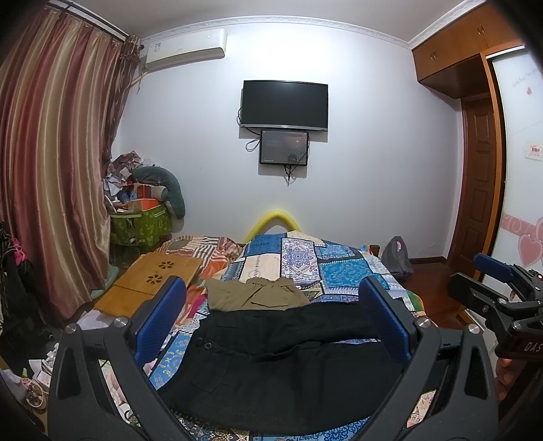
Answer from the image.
Seen from the camera, of the black pants at (281, 366) and the bed at (343, 268) the further one is the bed.
Of the spot at (131, 275) and the spot at (108, 242), the one with the larger depth is the spot at (108, 242).
The spot at (178, 308) lies at roughly 9.7 centimetres from the camera.
